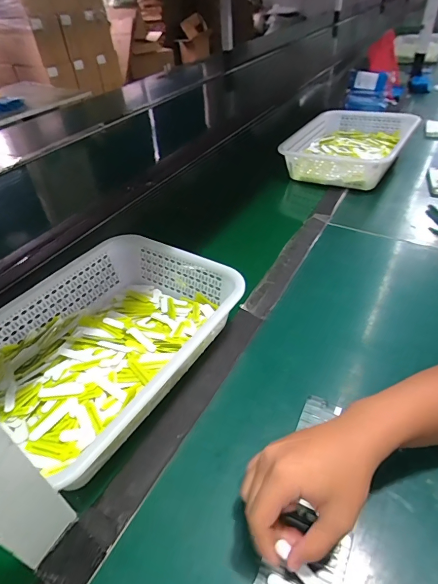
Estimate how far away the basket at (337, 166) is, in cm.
97.9
